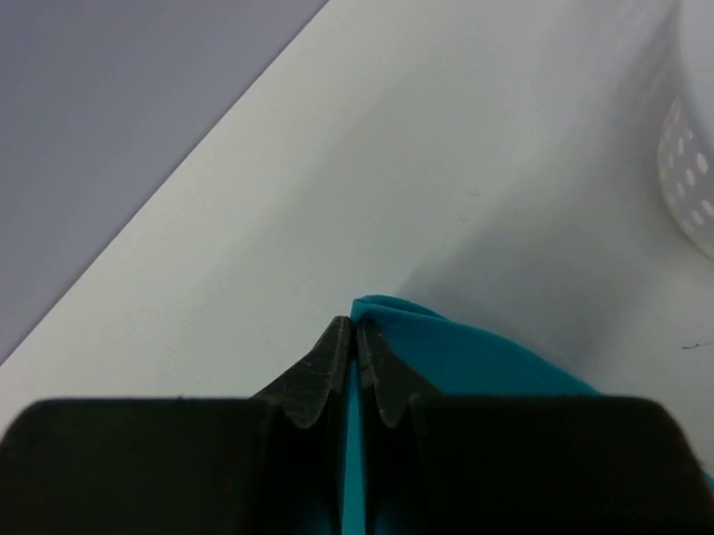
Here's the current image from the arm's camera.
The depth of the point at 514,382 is 17cm.
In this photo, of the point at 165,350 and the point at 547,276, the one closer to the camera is the point at 547,276.
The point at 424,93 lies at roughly 21cm from the camera.
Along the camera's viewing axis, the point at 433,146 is 21cm out.
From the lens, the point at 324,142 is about 22cm away.
